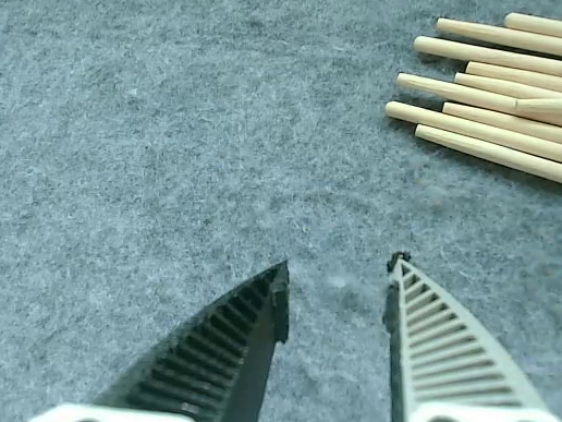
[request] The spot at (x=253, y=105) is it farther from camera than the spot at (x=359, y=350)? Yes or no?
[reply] Yes.
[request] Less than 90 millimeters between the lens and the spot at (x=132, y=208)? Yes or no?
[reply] No.
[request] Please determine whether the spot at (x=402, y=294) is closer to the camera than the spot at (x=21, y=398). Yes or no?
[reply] Yes.
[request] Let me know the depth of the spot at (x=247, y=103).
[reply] Approximately 197 millimeters.
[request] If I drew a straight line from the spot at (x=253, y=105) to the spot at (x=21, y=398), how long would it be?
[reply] Approximately 138 millimeters.
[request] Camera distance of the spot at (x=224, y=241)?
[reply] Approximately 181 millimeters.
